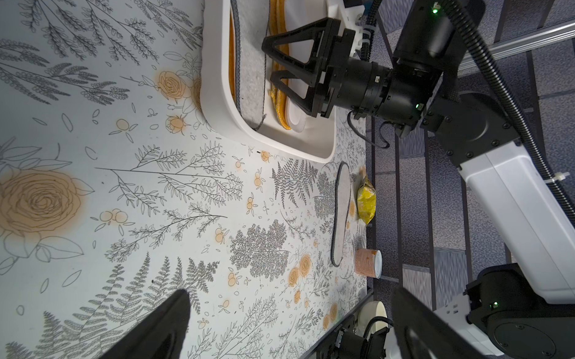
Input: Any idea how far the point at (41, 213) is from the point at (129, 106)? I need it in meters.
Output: approximately 0.101 m
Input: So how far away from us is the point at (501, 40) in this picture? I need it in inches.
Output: approximately 23.8 in
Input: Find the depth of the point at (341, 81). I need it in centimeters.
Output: approximately 22.2 cm
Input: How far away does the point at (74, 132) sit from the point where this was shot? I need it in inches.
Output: approximately 6.4 in
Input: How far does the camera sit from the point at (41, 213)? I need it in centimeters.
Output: approximately 14.7 cm
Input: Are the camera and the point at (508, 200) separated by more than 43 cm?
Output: nope
